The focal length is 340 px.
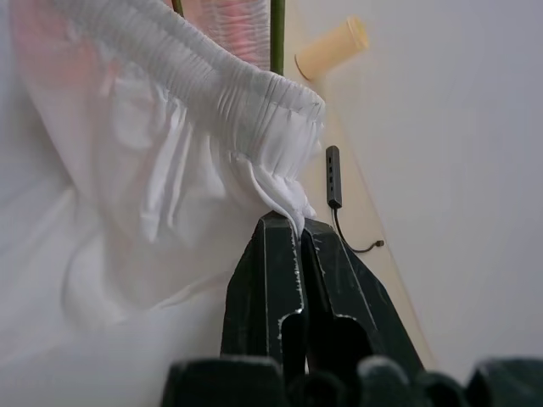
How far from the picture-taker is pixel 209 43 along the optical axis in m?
0.101

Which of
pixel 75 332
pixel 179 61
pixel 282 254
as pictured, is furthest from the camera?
pixel 75 332

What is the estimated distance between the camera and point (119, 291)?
0.182 meters

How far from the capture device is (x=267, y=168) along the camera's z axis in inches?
3.59

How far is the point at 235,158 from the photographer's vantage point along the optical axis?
0.096 metres

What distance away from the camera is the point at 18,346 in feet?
0.585

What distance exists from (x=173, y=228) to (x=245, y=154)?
0.046 meters

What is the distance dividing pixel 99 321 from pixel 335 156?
0.455m

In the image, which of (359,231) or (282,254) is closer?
(282,254)

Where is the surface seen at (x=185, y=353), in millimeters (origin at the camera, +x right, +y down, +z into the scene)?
(-50, 93, 205)

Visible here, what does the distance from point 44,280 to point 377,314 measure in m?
0.175

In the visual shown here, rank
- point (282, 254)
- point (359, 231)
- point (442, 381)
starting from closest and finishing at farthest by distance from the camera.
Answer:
1. point (442, 381)
2. point (282, 254)
3. point (359, 231)

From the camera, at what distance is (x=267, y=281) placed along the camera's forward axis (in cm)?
6.3

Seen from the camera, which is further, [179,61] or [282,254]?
[179,61]

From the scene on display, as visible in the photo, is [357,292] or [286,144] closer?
[357,292]

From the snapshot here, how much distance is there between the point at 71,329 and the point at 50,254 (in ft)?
0.133

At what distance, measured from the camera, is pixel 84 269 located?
0.180 m

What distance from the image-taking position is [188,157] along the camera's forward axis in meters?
0.112

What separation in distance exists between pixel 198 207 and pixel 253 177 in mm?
30

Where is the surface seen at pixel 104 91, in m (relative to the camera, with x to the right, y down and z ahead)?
(-0.059, -0.040, 0.123)

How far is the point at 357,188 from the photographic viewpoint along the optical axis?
0.616 meters

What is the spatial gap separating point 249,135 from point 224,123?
0.036 feet

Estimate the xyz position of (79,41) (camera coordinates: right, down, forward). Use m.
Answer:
(-0.067, -0.057, 0.120)
